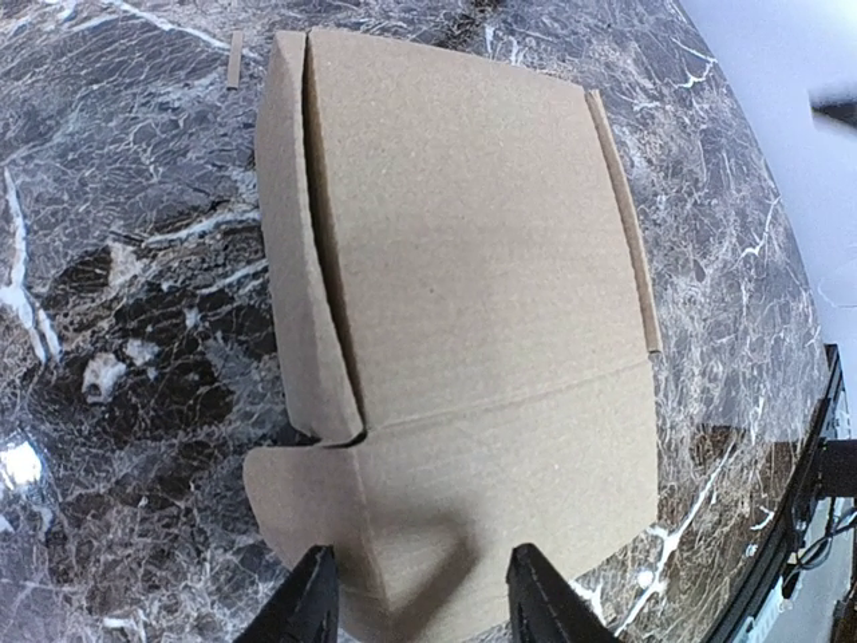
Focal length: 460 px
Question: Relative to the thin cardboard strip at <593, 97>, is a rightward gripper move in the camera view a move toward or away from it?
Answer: toward

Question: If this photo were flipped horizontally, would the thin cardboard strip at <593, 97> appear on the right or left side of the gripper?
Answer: left

